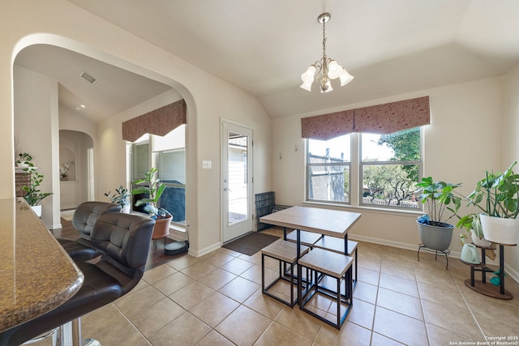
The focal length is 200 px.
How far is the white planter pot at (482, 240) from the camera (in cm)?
216.0
